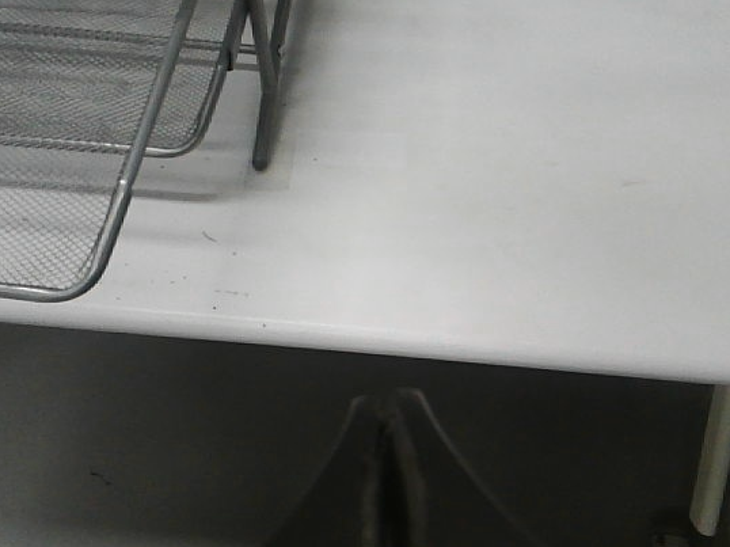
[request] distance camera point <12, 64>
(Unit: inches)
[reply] 19.1
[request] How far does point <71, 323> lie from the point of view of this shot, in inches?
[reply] 15.9
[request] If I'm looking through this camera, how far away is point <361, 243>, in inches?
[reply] 16.5
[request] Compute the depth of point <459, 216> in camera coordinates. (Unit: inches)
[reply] 16.8
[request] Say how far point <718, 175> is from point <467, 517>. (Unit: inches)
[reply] 17.0
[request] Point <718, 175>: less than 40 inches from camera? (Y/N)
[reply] Y
